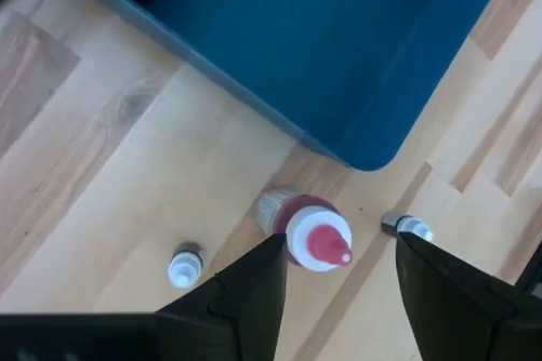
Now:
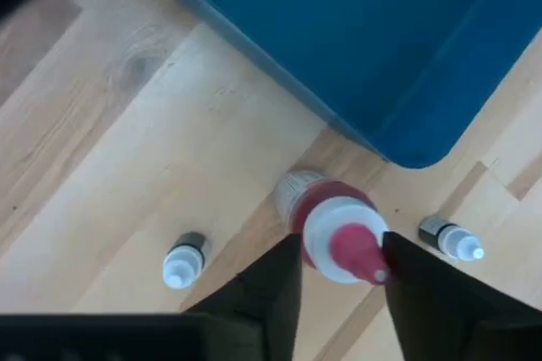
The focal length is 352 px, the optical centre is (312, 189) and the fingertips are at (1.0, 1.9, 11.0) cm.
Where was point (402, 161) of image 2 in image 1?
[361, 165]
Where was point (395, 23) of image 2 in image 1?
[344, 54]
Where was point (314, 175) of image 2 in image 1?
[285, 193]
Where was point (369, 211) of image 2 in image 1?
[334, 215]
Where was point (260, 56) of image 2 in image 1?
[239, 91]
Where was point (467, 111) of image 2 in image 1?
[408, 119]
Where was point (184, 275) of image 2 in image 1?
[189, 274]
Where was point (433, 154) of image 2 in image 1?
[384, 156]
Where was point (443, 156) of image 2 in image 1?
[392, 157]
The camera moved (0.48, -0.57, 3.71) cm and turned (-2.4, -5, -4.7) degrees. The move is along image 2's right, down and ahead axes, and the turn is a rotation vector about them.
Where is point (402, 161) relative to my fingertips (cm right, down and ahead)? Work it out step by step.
Match in image 1: (361, 165)
Lens distortion: small
With the camera's turn undone = (361, 165) rotated by (2.4, 5, 4.7) degrees = (395, 155)
Parallax in x = 395 − 402 = -7 px, too small to triangulate
Depth by eye ≈ 15.0 cm
Right of the camera = (x − centre x) × depth ÷ focal length = (402 − 312) × 15.0 ÷ 352 = 3.8 cm
Down from the camera = (y − centre y) × depth ÷ focal length = (161 − 189) × 15.0 ÷ 352 = -1.2 cm
From the fingertips = (right, down, depth) − fingertips = (3.8, -1.2, 15.0) − (1.0, 1.9, 11.0) = (2.8, -3.1, 4.0) cm
Would the fingertips close on that exact spot? no
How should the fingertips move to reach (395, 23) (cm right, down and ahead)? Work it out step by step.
Match in image 1: (344, 54)
Lens distortion: small, but there's too little parallax to triangulate reliably
Depth by eye ≈ 20.1 cm
Right of the camera = (x − centre x) × depth ÷ focal length = (395 − 312) × 20.1 ÷ 352 = 4.7 cm
Down from the camera = (y − centre y) × depth ÷ focal length = (23 − 189) × 20.1 ÷ 352 = -9.5 cm
From the fingertips = (right, down, depth) − fingertips = (4.7, -9.5, 20.1) − (1.0, 1.9, 11.0) = (3.7, -11.4, 9.1) cm
Would the fingertips close on that exact spot? no
